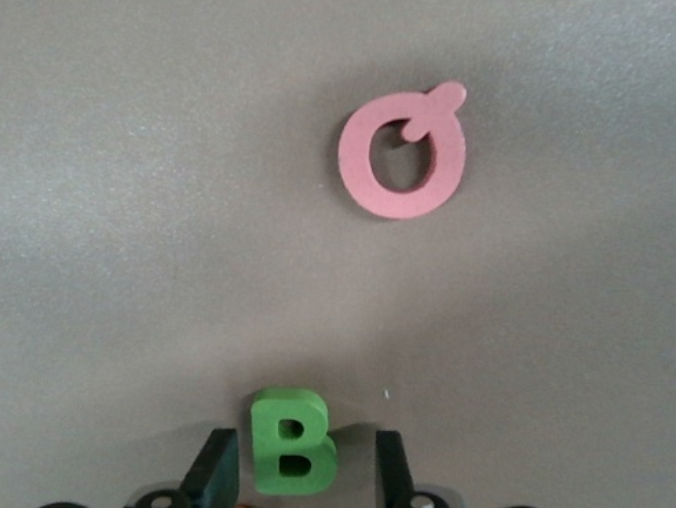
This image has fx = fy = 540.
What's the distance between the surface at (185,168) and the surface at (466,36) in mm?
It comes to 83 millimeters.
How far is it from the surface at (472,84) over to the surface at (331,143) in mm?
The distance is about 41 millimeters.
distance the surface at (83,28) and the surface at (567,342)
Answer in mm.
Straight line: 160 millimeters.
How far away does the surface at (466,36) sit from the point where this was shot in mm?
I'd estimate 141 millimeters.
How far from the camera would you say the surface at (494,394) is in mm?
Around 158 millimeters.
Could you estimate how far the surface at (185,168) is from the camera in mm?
149 millimeters or so.
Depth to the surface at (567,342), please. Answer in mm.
I'd estimate 154 millimeters.
